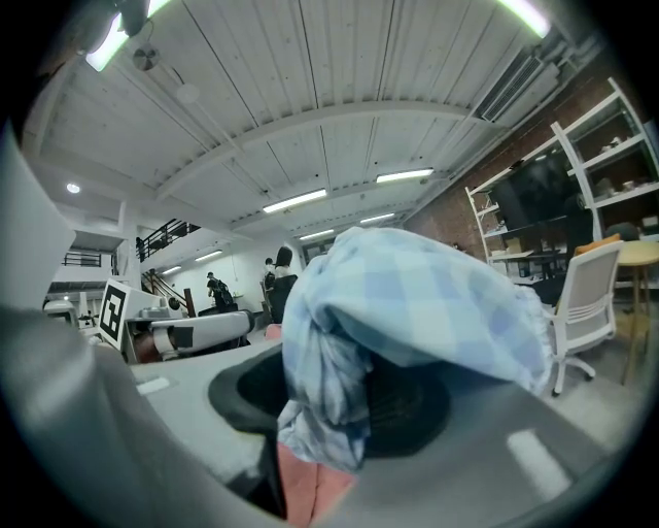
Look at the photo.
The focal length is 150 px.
Query: Tell me the distance from the viewpoint to the spot at 215,178.
Result: 1.97 meters
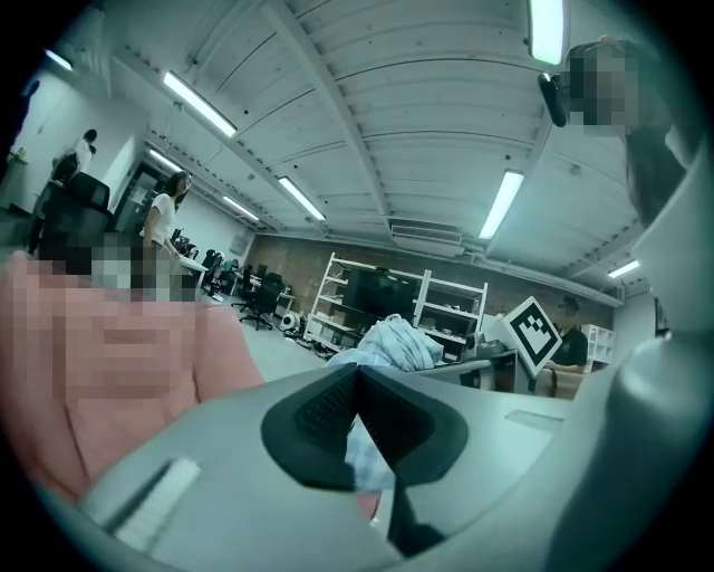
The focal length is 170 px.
Query: Tell me the distance from the viewpoint to the spot at 344,255.
Result: 4.30 meters
